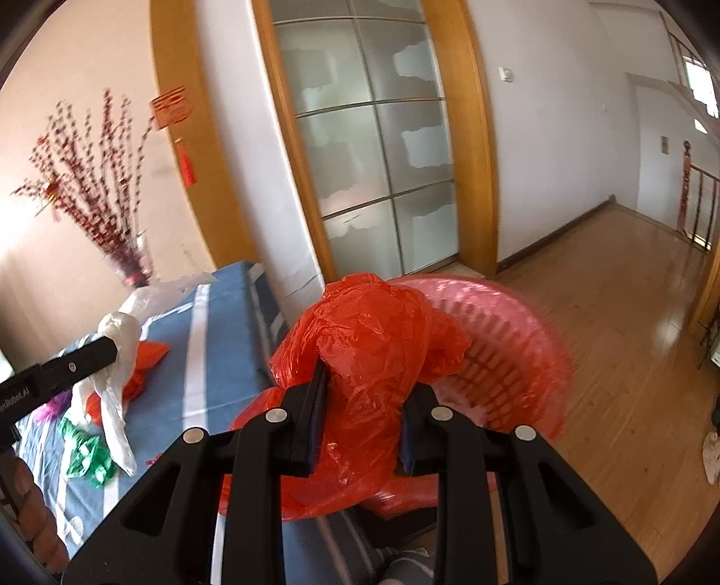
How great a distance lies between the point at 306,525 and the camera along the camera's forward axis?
0.138 metres

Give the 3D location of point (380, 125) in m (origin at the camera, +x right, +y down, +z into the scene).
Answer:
(0.104, -0.825, 1.194)

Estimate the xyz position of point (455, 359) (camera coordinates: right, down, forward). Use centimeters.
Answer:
(4.3, 3.0, 11.8)

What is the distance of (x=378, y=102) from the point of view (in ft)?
3.704

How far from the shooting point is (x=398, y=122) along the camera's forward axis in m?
1.218

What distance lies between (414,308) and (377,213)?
4.488 feet

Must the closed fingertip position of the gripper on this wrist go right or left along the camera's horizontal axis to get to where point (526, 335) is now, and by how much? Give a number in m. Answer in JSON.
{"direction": "right", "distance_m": 0.185}

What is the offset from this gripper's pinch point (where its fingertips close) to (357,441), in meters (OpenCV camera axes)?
(-0.002, 0.014, -0.044)

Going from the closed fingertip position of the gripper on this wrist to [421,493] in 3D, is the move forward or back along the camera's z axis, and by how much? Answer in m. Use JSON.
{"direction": "forward", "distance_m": 0.020}

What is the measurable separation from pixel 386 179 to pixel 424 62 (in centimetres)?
74.9

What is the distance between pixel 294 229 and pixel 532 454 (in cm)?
99.0

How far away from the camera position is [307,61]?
2.965ft

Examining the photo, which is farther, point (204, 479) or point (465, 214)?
point (465, 214)

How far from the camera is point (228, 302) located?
404 mm

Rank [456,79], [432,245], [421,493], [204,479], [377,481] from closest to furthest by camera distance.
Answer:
[204,479]
[377,481]
[421,493]
[456,79]
[432,245]

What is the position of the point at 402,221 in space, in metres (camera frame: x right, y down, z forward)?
(0.237, -0.394, 1.496)

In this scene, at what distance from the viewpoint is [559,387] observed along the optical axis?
0.182 m

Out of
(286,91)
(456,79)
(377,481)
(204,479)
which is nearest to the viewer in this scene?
(204,479)

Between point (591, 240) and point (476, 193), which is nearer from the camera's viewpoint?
point (476, 193)

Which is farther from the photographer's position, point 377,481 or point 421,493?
point 421,493

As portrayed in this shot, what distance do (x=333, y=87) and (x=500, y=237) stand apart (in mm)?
1219

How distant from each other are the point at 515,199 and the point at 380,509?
170.4cm

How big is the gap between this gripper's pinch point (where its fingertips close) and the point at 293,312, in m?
1.019

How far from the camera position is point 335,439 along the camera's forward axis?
3.46 inches

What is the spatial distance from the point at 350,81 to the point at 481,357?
1288mm

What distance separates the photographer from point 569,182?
1605 mm

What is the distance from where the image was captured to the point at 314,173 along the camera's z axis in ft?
3.874
